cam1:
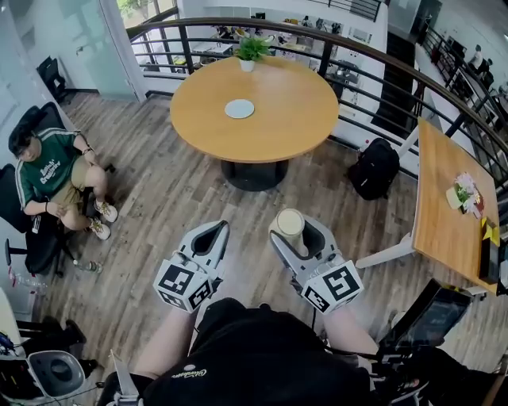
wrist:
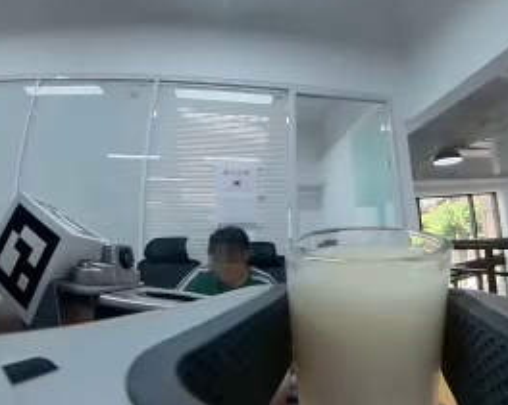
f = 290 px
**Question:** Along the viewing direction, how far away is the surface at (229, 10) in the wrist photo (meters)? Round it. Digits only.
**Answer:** 2.5

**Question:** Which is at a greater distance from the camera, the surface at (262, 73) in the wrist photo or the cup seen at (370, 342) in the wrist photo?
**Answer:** surface at (262, 73) in the wrist photo

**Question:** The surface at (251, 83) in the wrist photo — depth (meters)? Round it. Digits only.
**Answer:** 2.4

